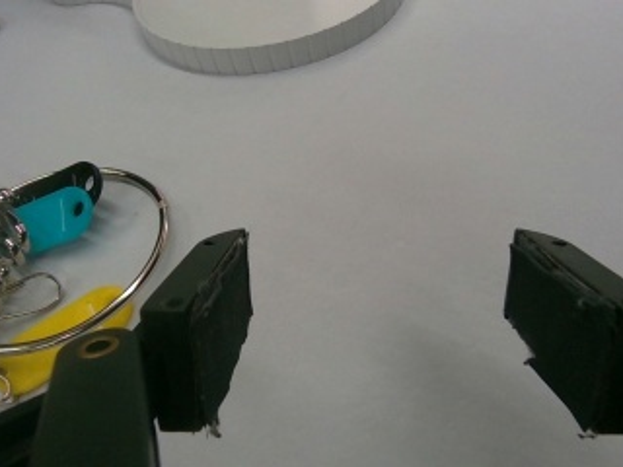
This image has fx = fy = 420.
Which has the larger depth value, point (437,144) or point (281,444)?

I think point (437,144).

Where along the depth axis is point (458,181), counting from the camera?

The depth is 16.6 centimeters.

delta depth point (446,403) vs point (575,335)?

Point (446,403) is farther by 5.3 centimeters.

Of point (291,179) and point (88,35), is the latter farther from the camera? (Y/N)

Y

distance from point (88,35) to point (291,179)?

Estimated: 19.2 centimeters.

